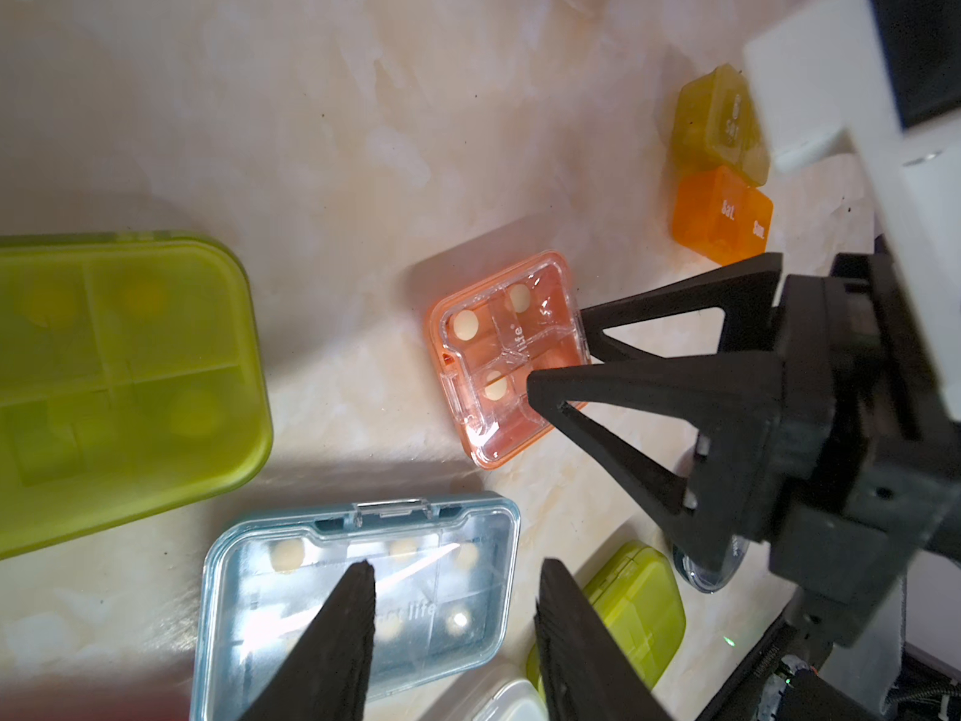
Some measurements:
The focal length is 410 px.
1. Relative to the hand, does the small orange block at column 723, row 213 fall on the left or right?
Right.
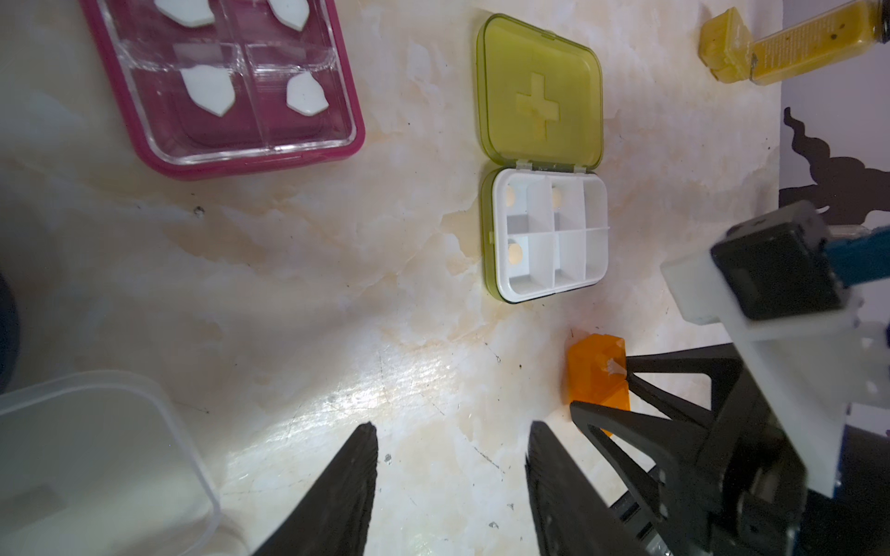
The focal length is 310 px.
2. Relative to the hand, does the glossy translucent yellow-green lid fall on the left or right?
Right.
